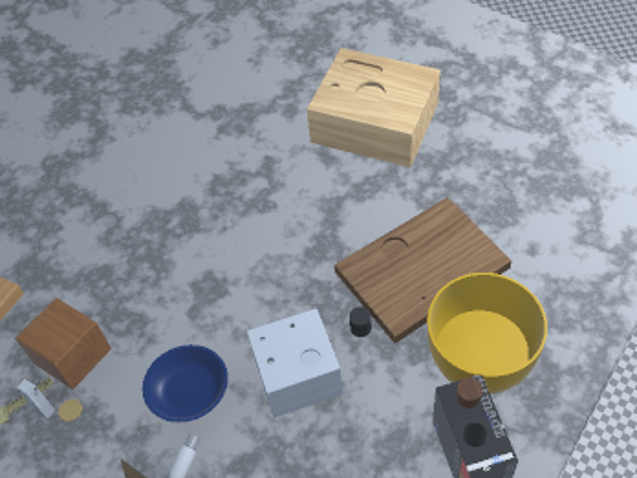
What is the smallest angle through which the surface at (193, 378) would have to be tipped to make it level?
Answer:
1 deg
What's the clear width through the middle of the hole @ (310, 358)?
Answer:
1.9 centimetres
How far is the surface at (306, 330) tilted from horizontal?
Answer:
0 deg
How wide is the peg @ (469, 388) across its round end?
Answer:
2.1 centimetres
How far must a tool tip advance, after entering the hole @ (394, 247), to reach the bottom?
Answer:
0.5 centimetres
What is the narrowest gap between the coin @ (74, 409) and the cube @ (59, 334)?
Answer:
0.9 centimetres
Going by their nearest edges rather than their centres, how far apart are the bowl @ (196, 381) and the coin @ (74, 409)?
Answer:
6.2 centimetres
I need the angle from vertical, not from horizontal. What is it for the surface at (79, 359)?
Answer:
0 deg
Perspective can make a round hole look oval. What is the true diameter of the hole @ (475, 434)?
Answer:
2.1 centimetres
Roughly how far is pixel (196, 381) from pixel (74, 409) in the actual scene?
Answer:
11.5 centimetres
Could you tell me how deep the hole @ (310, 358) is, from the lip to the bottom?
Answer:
0.3 centimetres
